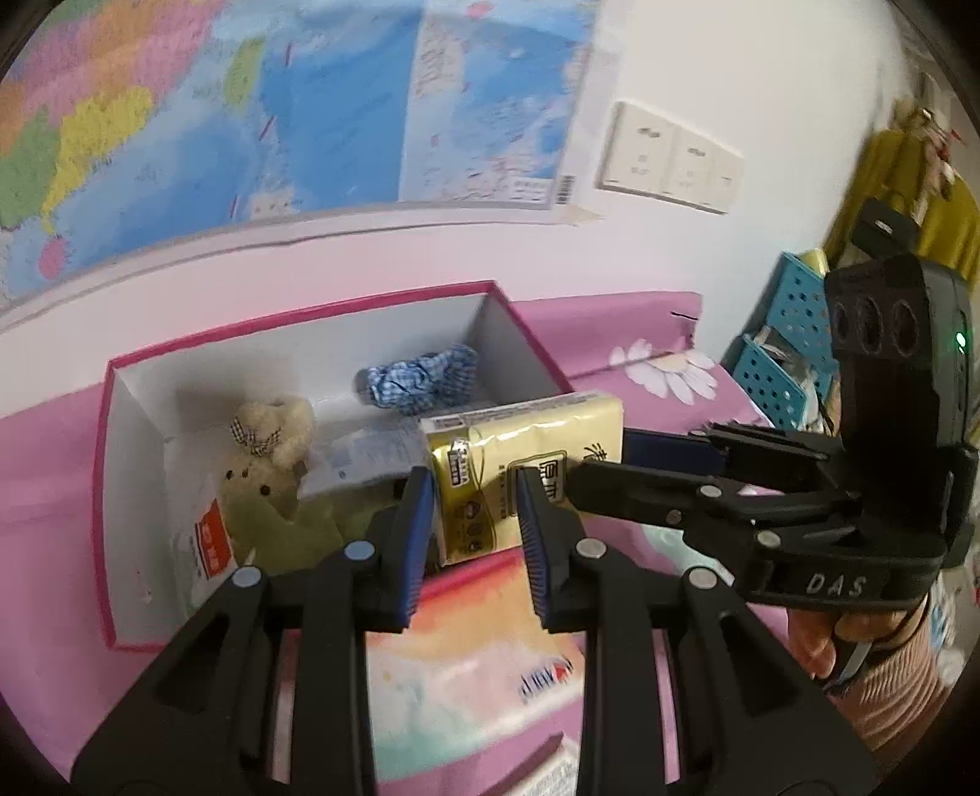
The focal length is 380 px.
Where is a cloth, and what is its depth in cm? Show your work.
Position in the image: (427, 382)
Edges: (371, 398), (476, 369)
Span in the image = √((476 − 371)² + (398 − 369)²) = 109 px
Real span ≈ 8.0 cm
Distance = focal length × real span / span in the image = 380 × 8.0 / 109 = 27.9 cm
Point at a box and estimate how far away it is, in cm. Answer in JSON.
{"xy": [171, 399], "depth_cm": 20.3}
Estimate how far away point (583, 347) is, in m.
0.41
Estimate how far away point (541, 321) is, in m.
0.36
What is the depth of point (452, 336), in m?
0.29
